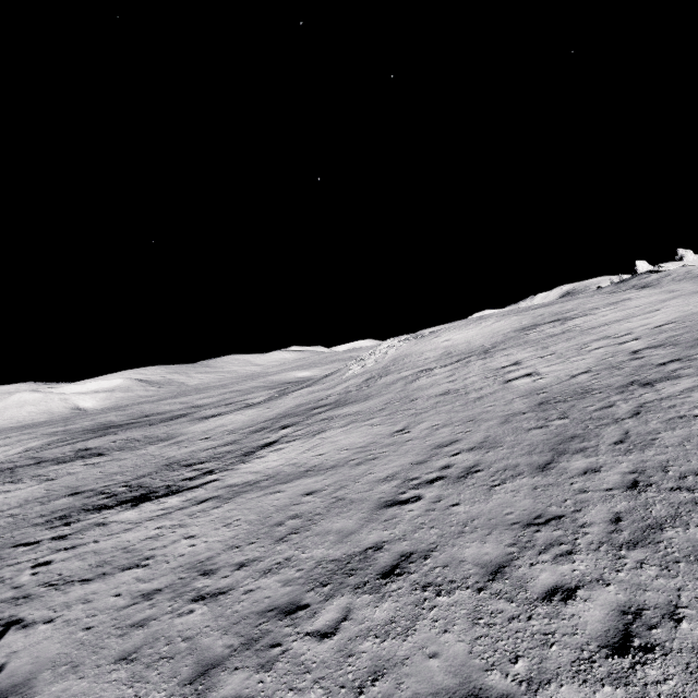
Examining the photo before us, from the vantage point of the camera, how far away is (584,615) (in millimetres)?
5461

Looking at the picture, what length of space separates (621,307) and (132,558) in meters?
36.2

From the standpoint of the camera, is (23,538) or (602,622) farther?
(23,538)

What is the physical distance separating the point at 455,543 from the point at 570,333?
21.9 meters

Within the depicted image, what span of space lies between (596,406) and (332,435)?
12529mm

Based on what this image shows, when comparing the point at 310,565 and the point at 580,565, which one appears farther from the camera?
the point at 310,565

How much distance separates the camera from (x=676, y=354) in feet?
47.2

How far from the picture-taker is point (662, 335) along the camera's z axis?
17.4m

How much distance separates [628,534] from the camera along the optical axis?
6.68 metres

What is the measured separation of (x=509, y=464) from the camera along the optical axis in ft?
34.9

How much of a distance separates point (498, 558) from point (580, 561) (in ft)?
4.71

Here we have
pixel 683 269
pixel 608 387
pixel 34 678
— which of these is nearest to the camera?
pixel 34 678

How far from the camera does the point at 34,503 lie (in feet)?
71.8

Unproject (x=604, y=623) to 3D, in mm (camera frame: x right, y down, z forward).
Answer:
(3850, 4129, 5254)

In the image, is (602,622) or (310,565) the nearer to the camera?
(602,622)

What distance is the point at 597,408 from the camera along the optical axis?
12.2 m

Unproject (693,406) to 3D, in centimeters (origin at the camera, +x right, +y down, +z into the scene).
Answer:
(1016, 169, 1030)

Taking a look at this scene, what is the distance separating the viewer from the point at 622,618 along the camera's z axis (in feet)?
17.2

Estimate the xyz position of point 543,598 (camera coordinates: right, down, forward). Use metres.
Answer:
(3.32, 4.25, 5.96)

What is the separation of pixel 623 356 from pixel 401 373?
16.5 metres

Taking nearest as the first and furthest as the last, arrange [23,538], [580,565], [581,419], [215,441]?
[580,565], [581,419], [23,538], [215,441]

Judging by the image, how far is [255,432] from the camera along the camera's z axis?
2722 centimetres

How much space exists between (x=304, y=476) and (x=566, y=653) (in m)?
11.3
